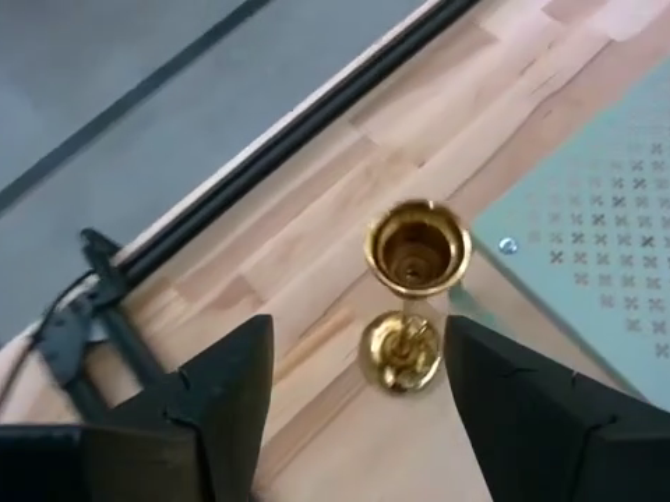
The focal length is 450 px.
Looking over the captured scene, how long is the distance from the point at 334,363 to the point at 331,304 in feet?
0.159

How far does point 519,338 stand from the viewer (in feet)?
1.162

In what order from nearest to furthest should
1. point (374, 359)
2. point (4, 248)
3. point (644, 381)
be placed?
1. point (644, 381)
2. point (374, 359)
3. point (4, 248)

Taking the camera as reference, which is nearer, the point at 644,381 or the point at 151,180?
the point at 644,381

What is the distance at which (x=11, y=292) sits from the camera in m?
1.388

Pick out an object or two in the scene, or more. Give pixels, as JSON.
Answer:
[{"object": "brass candlestick", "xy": [412, 294]}]

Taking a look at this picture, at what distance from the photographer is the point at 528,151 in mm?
408

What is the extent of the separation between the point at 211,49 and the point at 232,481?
1.799 meters

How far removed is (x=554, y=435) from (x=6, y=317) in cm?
168.3

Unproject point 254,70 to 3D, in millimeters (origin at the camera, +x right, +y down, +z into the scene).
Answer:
(-284, -636, 1583)

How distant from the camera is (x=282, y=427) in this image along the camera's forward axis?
1.153ft

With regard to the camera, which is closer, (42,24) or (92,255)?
(92,255)

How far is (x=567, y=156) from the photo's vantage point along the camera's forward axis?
0.256 meters

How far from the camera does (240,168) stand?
417mm

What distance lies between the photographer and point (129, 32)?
1.715 metres

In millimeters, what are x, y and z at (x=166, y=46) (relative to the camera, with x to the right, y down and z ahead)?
(-630, -765, 1667)

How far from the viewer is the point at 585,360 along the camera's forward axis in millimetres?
342

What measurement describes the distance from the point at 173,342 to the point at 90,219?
126.5 centimetres
